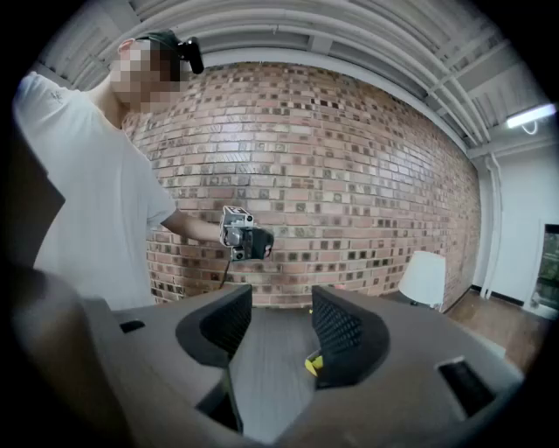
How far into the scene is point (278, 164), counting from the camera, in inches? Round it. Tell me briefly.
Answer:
The camera is separated from point (278, 164) by 24 inches.
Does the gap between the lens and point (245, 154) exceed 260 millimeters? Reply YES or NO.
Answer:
YES
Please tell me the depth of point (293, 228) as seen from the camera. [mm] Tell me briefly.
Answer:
In this image, the depth of point (293, 228) is roughly 626 millimeters.
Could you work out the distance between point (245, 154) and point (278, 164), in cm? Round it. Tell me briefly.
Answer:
Point (278, 164) lies at a distance from point (245, 154) of about 17 centimeters.
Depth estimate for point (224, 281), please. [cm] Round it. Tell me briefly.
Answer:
The range from the camera to point (224, 281) is 61 centimeters.
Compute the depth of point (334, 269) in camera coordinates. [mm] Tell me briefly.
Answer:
From the lens, point (334, 269) is about 648 millimeters away.
